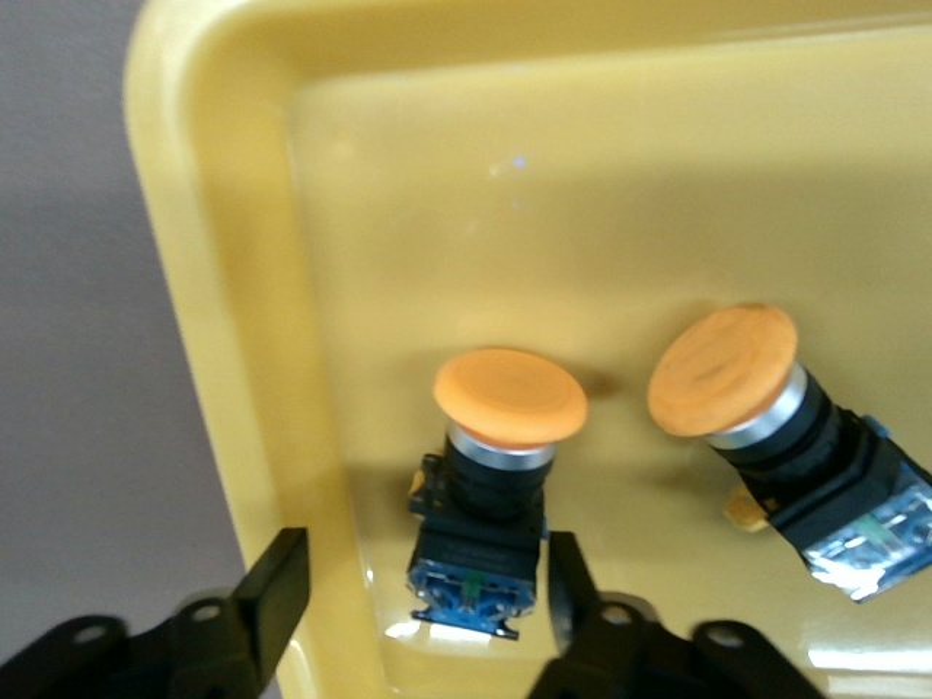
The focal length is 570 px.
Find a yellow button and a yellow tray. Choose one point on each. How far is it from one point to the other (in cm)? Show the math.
Yellow button: at (510, 396), depth ≈ 13.7 cm
Yellow tray: at (393, 185), depth ≈ 14.6 cm
Gap across the image ≈ 6.2 cm
Depth gap = 14.6 − 13.7 = 0.9 cm
Distance = √(gap across the image² + depth gap²) = √(6.2² + 0.9²) = 6.3 cm
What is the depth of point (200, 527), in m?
0.199
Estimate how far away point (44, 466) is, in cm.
19.7
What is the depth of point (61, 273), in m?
0.168
